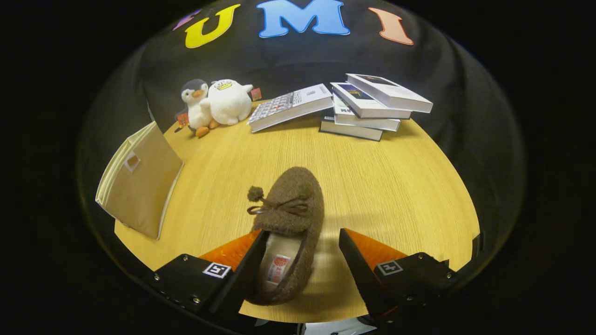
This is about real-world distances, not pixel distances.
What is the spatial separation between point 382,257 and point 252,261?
0.099 metres

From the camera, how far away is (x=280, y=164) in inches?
12.49

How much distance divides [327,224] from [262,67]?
0.657 meters

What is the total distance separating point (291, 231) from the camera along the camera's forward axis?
0.148m

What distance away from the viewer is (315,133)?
377mm

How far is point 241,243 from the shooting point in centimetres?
11.4

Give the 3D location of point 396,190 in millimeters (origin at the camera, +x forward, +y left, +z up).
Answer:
(250, -180, -36)

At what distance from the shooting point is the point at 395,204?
0.760 feet

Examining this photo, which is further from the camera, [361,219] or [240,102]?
[240,102]

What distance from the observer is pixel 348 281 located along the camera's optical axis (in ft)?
0.516

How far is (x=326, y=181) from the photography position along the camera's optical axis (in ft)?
0.919

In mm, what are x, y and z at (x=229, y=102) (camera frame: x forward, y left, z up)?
(395, 228, 256)

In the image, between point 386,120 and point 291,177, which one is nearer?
point 291,177

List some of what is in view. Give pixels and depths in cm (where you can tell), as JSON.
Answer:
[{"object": "brown fuzzy slipper", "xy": [291, 200], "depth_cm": 17.3}, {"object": "beige fabric storage box", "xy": [139, 181]}, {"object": "penguin", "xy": [198, 104], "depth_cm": 36.9}, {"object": "wooden table", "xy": [400, 186], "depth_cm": 25.4}, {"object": "white duck", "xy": [229, 101], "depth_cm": 39.2}]

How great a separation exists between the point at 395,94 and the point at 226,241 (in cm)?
49.2

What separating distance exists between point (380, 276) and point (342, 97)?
1.449 feet

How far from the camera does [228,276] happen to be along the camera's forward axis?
63 mm

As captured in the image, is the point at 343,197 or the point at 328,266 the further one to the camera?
the point at 343,197
